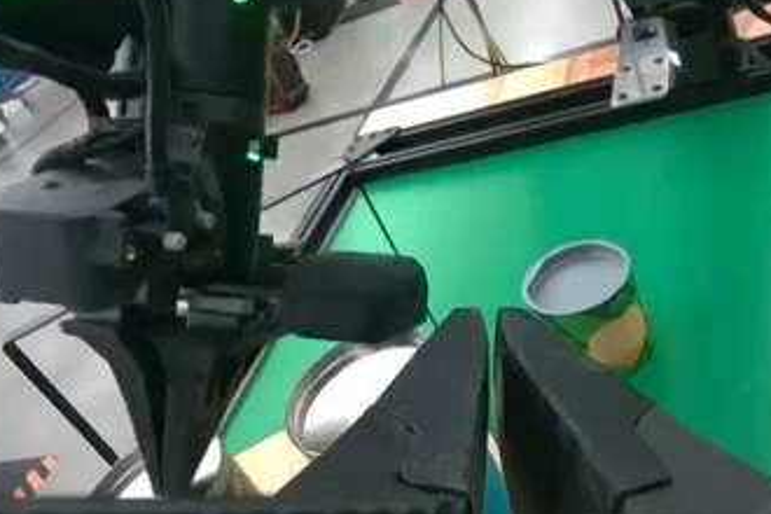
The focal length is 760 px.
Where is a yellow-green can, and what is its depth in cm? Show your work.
Location: (578, 286)
Opposite edges: (547, 255), (650, 339)
Apparent span = √((650 − 547)² + (339 − 255)²) = 133 px
Real span ≈ 7.7 cm
Depth = focal length × real span / apparent span = 760 × 7.7 / 133 = 44.0 cm
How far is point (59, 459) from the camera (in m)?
2.164
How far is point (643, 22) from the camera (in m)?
0.673
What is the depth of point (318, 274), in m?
0.267
